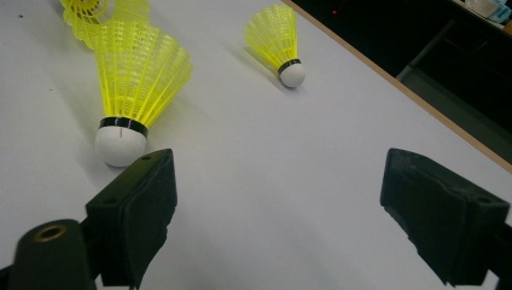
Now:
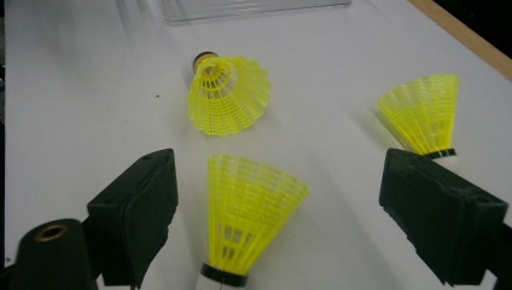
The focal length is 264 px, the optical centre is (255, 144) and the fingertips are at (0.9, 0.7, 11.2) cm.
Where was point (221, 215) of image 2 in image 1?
[113, 75]
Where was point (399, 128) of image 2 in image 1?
[261, 52]
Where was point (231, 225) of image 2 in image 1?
[123, 81]
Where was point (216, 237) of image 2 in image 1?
[110, 95]
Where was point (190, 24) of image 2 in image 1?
out of view
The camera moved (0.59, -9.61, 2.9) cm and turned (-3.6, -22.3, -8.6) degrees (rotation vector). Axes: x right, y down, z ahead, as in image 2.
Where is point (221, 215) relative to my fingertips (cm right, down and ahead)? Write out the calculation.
Same point in image 1: (113, 75)
Lens distortion: small
Without the rotation = (113, 75) rotated by (3.6, 22.3, 8.6) degrees = (237, 54)
Parallax in y = 54 − 215 = -161 px
Pixels from centre = 54 − 144 = -90 px
Depth = (focal length × move down − pixels from centre × move ahead) ÷ parallax = (264 × (-9.61) − (-90) × 2.9) ÷ (-161) = (-2537.04 − (-261)) ÷ (-161) = -2276.04 ÷ (-161) = 14.1 cm
Right of the camera = (x − centre x) × depth ÷ focal length = (221 − 255) × 14.1 ÷ 264 = -1.8 cm
Down from the camera = (y − centre y) × depth ÷ focal length = (215 − 144) × 14.1 ÷ 264 = 3.8 cm
Offset = (right, down, depth) − fingertips = (-1.8, 3.8, 14.1) − (0.9, 0.7, 11.2) = (-2.7, 3.1, 2.9) cm
Is that point where the fingertips would close? no
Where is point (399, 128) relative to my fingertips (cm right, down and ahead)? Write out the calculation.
Same point in image 1: (261, 52)
Lens distortion: small
Without the rotation = (261, 52) rotated by (3.6, 22.3, 8.6) degrees = (389, 33)
Parallax in y = 33 − 128 = -95 px
Pixels from centre = 33 − 144 = -111 px
Depth = (focal length × move down − pixels from centre × move ahead) ÷ parallax = (264 × (-9.61) − (-111) × 2.9) ÷ (-95) = (-2537.04 − (-321.9)) ÷ (-95) = -2215.14 ÷ (-95) = 23.3 cm
Right of the camera = (x − centre x) × depth ÷ focal length = (399 − 255) × 23.3 ÷ 264 = 12.7 cm
Down from the camera = (y − centre y) × depth ÷ focal length = (128 − 144) × 23.3 ÷ 264 = -1.4 cm
Offset = (right, down, depth) − fingertips = (12.7, -1.4, 23.3) − (0.9, 0.7, 11.2) = (11.8, -2.1, 12.1) cm
Is that point where the fingertips would close? no
